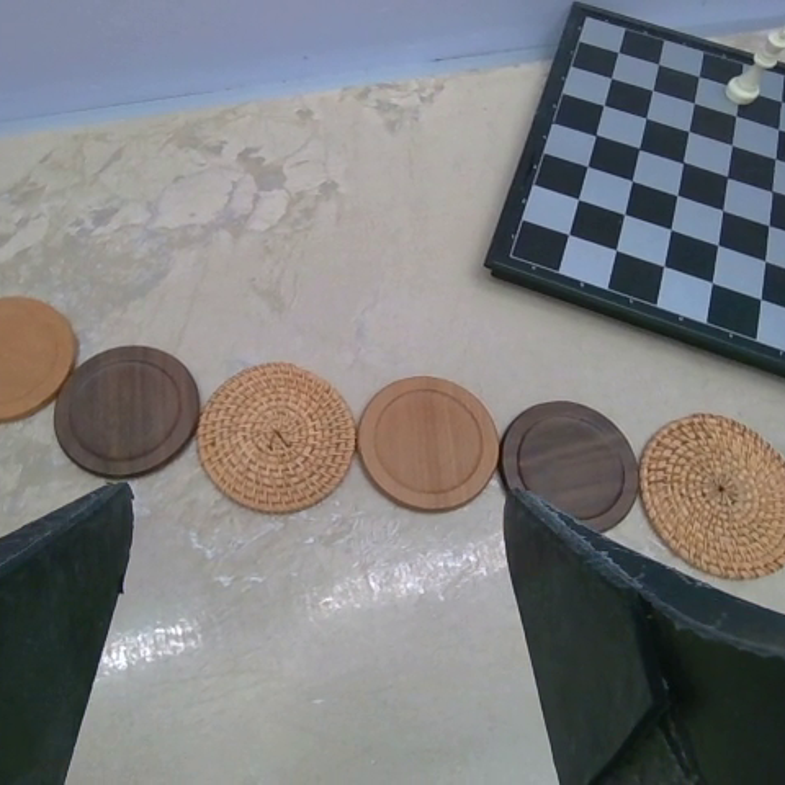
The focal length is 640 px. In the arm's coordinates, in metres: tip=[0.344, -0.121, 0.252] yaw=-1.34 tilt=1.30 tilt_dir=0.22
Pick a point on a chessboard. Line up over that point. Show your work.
Chessboard: at (692, 216)
Where the gripper would land: (316, 626)
Error right in the image ≈ 0.276 m
Error up in the image ≈ 0.287 m
Image right, in the arm's axes = (cos(yaw), sin(yaw)) = (cos(-1.34), sin(-1.34)) = (0.229, -0.973)
Image up, in the arm's axes = (-sin(yaw), cos(yaw)) = (0.973, 0.229)
Move = error right × image right + error up × image up = 0.276 × (0.229, -0.973) + 0.287 × (0.973, 0.229) = (0.342, -0.203) m
New position = tip + move = (0.344, -0.121) + (0.342, -0.203) = (0.686, -0.324) m
Distance to move = √(0.342² + (-0.203)²) = 0.398 m
Lined up before moving (within 0.02 m)? 0.398 ≥ 0.02, so no
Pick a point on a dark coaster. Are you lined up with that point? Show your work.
Dark coaster: at (565, 453)
Where the gripper would land: (316, 626)
Error right in the image ≈ 0.156 m
Error up in the image ≈ 0.104 m
Image right, in the arm's axes = (cos(yaw), sin(yaw)) = (cos(-1.34), sin(-1.34)) = (0.229, -0.973)
Image up, in the arm's axes = (-sin(yaw), cos(yaw)) = (0.973, 0.229)
Move = error right × image right + error up × image up = 0.156 × (0.229, -0.973) + 0.104 × (0.973, 0.229) = (0.137, -0.128) m
New position = tip + move = (0.344, -0.121) + (0.137, -0.128) = (0.481, -0.249) m
Distance to move = √(0.137² + (-0.128)²) = 0.187 m
Lined up (within 0.02 m)? 0.187 ≥ 0.02, so no
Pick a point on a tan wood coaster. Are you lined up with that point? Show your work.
Tan wood coaster: at (5, 355)
Where the gripper would land: (316, 626)
Error right in the image ≈ -0.204 m
Error up in the image ≈ 0.163 m
Image right, in the arm's axes = (cos(yaw), sin(yaw)) = (cos(-1.34), sin(-1.34)) = (0.229, -0.973)
Image up, in the arm's axes = (-sin(yaw), cos(yaw)) = (0.973, 0.229)
Move = error right × image right + error up × image up = -0.204 × (0.229, -0.973) + 0.163 × (0.973, 0.229) = (0.112, 0.236) m
New position = tip + move = (0.344, -0.121) + (0.112, 0.236) = (0.456, 0.115) m
Distance to move = √(0.112² + 0.236²) = 0.261 m
Lined up (within 0.02 m)? 0.261 ≥ 0.02, so no
